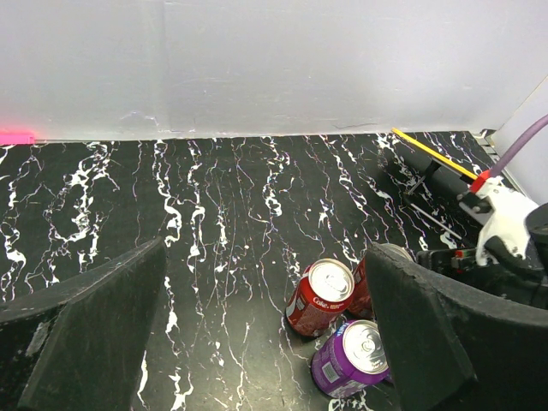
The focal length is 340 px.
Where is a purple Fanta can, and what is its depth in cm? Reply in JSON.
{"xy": [351, 363], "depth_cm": 32.9}
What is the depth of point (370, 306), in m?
0.453
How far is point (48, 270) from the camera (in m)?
0.456
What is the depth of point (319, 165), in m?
0.661
